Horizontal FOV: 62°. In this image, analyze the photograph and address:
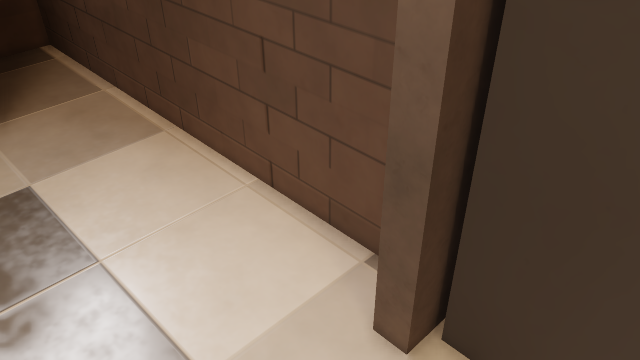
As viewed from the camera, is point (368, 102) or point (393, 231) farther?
point (368, 102)

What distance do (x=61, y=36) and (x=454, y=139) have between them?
7.583ft

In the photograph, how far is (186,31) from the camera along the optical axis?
1.717 m

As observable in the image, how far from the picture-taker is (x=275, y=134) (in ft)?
5.215

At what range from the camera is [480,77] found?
0.902m

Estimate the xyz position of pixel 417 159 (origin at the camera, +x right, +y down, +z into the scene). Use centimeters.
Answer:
(16.9, -3.6, 93.1)

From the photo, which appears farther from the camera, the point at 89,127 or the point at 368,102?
the point at 89,127

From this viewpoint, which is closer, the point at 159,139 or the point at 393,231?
the point at 393,231

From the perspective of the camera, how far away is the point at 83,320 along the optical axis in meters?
1.292

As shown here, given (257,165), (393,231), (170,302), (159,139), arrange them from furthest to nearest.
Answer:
(159,139)
(257,165)
(170,302)
(393,231)

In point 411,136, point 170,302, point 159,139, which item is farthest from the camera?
point 159,139

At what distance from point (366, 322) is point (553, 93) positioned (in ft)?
2.339

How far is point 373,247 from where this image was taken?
146.9 cm

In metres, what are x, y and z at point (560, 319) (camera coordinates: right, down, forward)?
(0.432, 0.251, 0.964)

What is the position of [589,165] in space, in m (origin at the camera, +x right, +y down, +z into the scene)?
(0.404, -0.022, 0.805)

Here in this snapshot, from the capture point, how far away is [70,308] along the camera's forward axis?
4.339 feet

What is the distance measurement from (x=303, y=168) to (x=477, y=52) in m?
0.778

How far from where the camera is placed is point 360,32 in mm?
1178

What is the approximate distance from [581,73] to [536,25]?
0.308 feet

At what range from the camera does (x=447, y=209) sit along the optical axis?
1.032m

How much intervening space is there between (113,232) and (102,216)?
0.093m

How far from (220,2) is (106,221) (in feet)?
2.370

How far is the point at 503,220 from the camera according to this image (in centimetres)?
96.5
